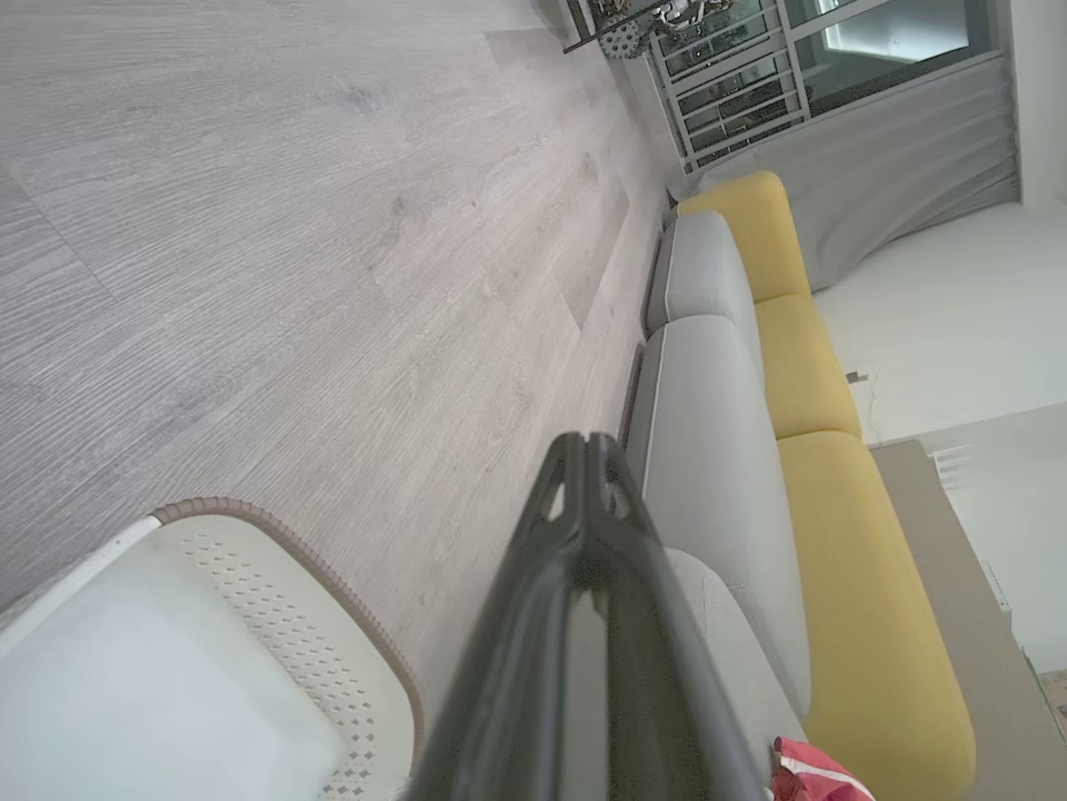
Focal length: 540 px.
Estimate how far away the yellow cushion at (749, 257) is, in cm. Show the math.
Real span ≈ 65.4 cm
Edges: (725, 184), (764, 300)
Span in the image = √((764 - 725)² + (300 - 184)²) = 122 px
Depth = focal length × real span / span in the image = 540 × 65.4 / 122 = 289.5 cm
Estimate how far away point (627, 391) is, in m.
1.667
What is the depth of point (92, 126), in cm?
47.0
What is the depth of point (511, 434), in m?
0.993
